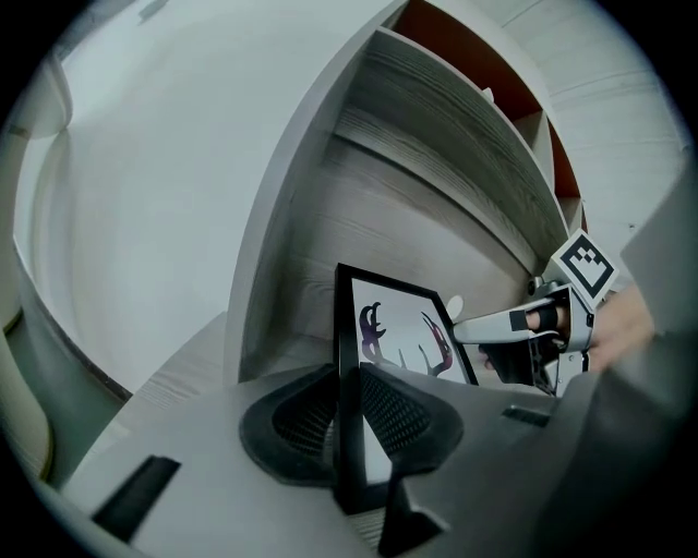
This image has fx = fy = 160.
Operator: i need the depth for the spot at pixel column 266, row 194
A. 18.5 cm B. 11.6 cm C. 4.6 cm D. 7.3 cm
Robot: D
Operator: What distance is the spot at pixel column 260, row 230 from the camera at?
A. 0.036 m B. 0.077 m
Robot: B
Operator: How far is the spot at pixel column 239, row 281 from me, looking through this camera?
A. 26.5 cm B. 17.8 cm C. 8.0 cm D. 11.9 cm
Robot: C
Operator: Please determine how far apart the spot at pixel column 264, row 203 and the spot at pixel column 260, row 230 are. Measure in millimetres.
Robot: 14 mm
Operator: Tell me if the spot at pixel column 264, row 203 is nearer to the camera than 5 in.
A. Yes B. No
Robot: A
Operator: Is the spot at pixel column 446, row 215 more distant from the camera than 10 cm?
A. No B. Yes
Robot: B
